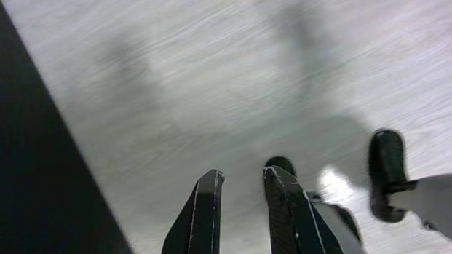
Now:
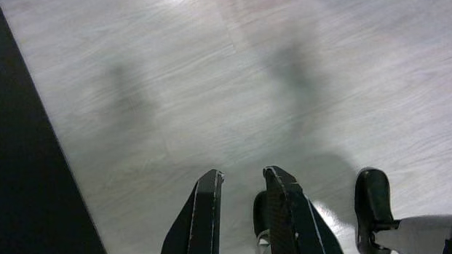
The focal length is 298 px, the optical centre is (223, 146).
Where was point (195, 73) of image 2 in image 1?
[197, 36]
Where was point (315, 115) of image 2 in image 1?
[326, 75]
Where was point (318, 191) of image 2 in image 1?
[330, 155]
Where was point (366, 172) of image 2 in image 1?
[380, 134]
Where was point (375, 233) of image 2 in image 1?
[389, 195]
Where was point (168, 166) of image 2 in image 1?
[174, 136]
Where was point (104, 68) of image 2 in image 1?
[101, 36]
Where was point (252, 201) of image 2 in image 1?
[262, 168]
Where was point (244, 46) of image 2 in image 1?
[247, 5]
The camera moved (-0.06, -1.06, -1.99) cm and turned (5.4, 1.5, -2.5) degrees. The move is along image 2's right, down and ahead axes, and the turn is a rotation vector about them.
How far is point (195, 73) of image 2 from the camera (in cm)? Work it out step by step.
In image 1: (197, 36)
Lens distortion: small
Without the rotation = (197, 36) rotated by (-5.4, -1.5, 2.5) degrees = (194, 66)
Shift in y = 66 − 73 = -7 px, too small to triangulate
Depth by eye ≈ 67.5 cm
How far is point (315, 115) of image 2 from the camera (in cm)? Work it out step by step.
In image 1: (326, 75)
Lens distortion: small
Without the rotation = (326, 75) rotated by (-5.4, -1.5, 2.5) degrees = (318, 109)
Shift in y = 109 − 115 = -6 px, too small to triangulate
Depth by eye ≈ 65.6 cm
